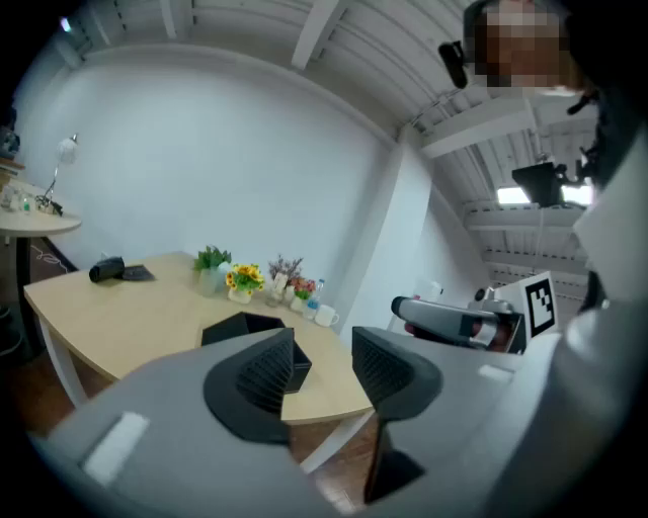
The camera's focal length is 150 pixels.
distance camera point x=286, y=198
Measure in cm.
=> 108.4 cm
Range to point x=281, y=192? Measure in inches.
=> 41.9 in
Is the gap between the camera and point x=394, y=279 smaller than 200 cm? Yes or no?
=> Yes
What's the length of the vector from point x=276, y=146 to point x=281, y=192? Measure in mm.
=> 384 mm
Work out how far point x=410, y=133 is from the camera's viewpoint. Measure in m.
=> 1.276 m
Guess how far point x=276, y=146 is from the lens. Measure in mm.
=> 994 mm
